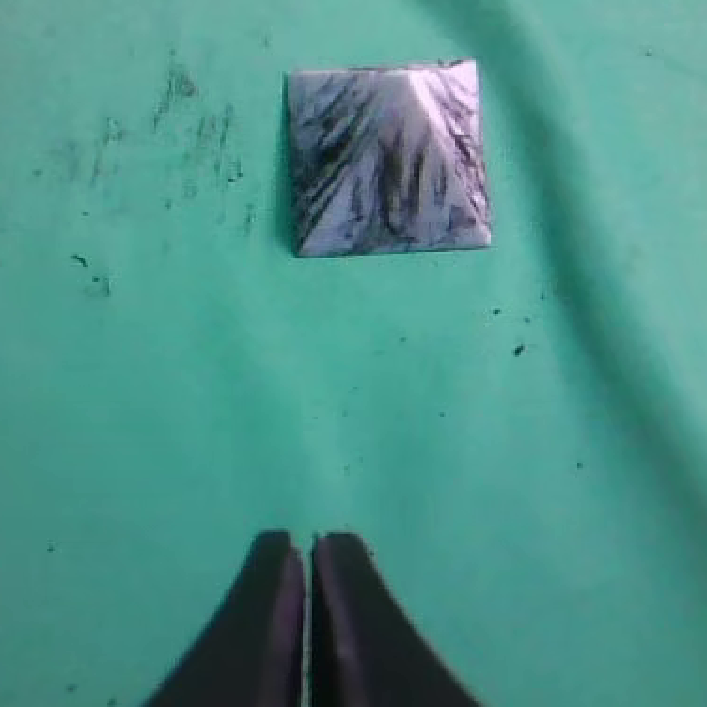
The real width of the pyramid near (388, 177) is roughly 5.9 cm.
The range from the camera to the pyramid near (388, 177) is 28.1 cm.
